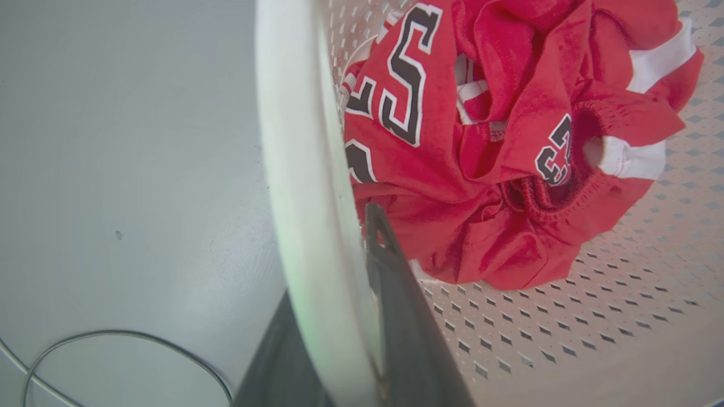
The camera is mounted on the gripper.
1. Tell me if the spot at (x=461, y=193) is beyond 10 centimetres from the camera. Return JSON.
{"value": true}
